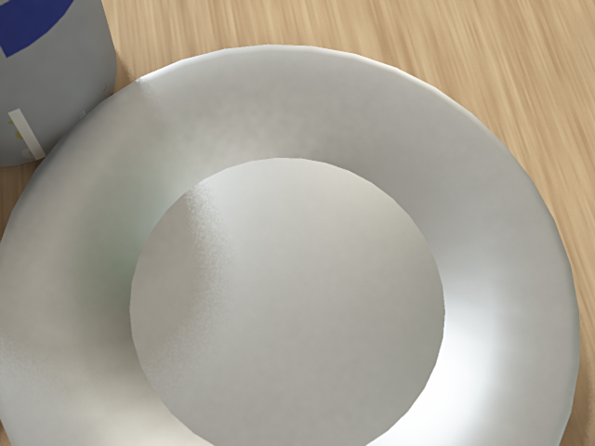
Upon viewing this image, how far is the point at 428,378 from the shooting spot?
0.22 m

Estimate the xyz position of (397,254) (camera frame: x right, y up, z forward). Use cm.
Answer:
(3.5, -1.1, 23.1)

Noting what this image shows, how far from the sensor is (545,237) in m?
0.22

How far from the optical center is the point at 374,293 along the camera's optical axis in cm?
22.5

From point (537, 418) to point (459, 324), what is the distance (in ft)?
0.12

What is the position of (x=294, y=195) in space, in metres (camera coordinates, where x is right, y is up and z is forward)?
(-0.001, 0.010, 0.237)

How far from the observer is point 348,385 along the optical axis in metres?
0.21

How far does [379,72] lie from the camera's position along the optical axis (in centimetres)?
24.4

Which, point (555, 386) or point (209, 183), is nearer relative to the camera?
point (555, 386)

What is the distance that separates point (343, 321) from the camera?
0.22m

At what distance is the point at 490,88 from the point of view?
0.873 ft

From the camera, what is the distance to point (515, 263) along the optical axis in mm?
224

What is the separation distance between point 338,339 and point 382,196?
5.5 centimetres

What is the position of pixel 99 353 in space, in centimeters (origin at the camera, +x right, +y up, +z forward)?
(-6.1, -4.0, 20.6)

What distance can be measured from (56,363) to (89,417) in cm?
1.9

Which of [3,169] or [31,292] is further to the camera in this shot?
[3,169]

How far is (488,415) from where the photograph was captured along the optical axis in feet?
0.67

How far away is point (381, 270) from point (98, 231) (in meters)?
0.10

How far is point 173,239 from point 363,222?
0.219ft

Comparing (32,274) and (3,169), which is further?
(3,169)

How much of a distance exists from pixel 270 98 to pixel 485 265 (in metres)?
0.10
